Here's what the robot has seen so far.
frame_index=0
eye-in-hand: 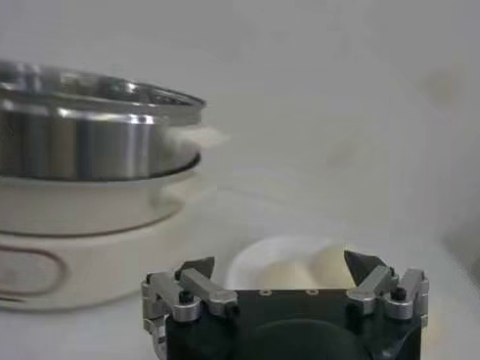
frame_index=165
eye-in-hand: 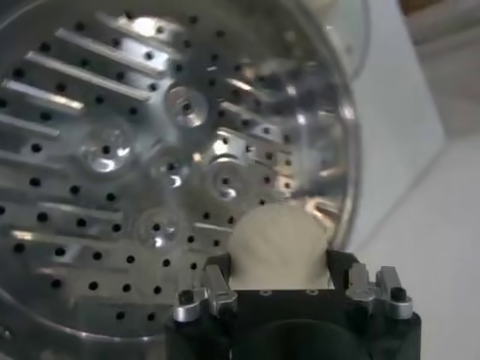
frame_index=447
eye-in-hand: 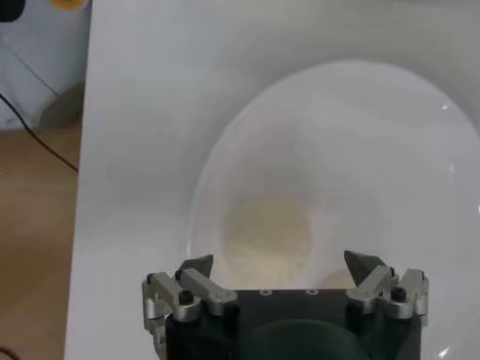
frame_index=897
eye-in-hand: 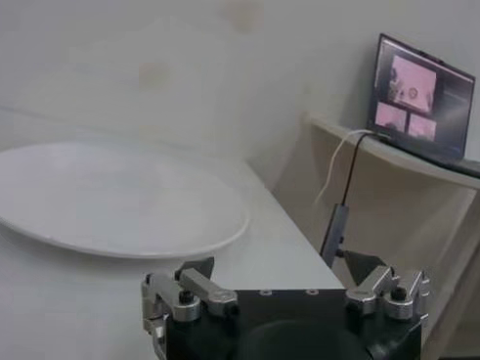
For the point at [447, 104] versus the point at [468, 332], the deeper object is the point at [468, 332].
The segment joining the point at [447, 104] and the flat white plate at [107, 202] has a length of 894 mm.
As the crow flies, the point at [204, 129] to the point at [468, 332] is 1506 mm.
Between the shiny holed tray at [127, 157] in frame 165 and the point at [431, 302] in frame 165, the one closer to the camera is the shiny holed tray at [127, 157] in frame 165.
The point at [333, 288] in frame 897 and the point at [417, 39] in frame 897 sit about 780 mm from each other.
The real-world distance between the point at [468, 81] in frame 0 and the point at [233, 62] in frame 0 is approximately 479 mm.
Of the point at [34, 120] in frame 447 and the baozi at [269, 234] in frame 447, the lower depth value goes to the baozi at [269, 234] in frame 447.
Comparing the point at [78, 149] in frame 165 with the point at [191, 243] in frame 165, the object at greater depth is the point at [191, 243] in frame 165.
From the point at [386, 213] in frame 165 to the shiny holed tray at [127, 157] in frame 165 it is 526 mm.
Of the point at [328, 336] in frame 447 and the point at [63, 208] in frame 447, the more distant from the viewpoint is the point at [63, 208] in frame 447.
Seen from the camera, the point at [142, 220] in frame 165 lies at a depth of 270 mm.
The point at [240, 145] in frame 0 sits 718 mm from the camera.
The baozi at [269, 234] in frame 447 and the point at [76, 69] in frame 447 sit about 703 mm from each other.
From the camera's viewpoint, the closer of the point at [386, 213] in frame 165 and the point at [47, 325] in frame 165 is the point at [47, 325] in frame 165.
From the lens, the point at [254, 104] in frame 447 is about 258 mm away.
